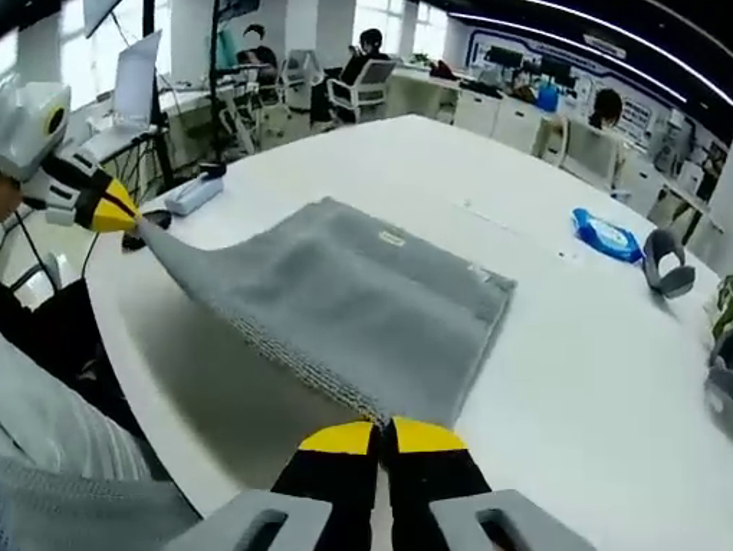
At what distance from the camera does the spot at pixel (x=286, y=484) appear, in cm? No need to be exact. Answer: About 6 centimetres.
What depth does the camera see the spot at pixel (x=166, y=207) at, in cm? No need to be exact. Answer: Around 48 centimetres.
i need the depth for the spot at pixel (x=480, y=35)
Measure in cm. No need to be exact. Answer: Looks like 438 centimetres.
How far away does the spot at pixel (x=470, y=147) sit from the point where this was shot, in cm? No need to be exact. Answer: The depth is 84 centimetres.
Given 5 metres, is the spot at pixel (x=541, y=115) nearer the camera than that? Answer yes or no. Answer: Yes.
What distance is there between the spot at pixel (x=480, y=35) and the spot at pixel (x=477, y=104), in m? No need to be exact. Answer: About 4.11 metres, straight-line.
